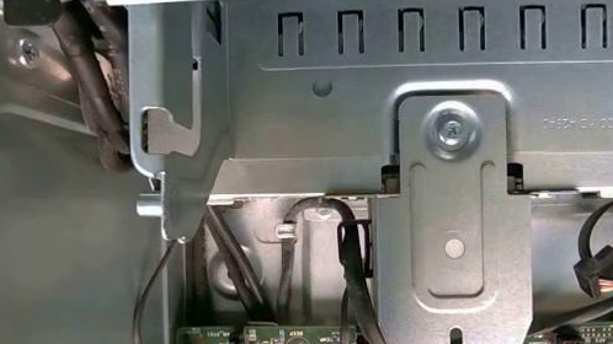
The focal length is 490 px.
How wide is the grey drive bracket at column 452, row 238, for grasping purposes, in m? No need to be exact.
0.05 m.
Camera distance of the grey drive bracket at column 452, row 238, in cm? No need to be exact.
15 cm.
